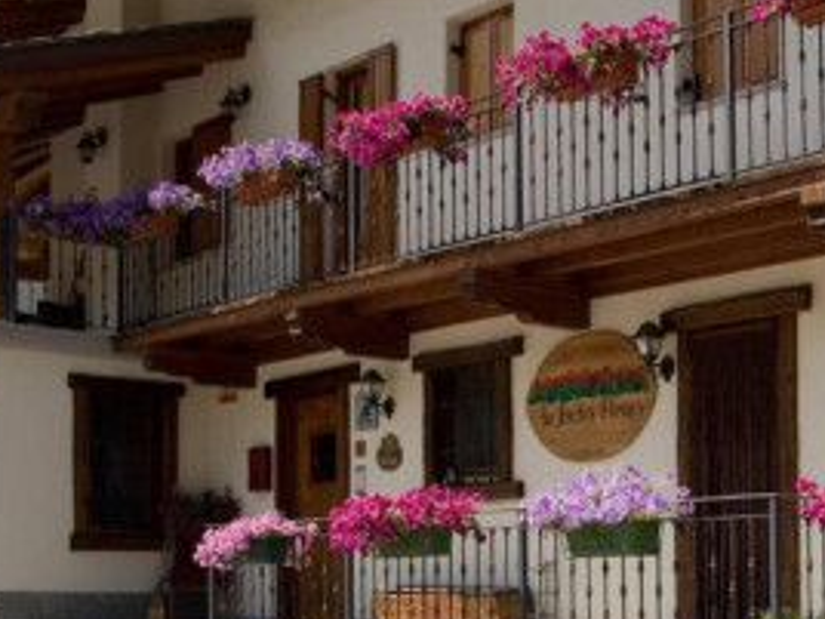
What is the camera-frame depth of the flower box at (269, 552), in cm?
1600.0
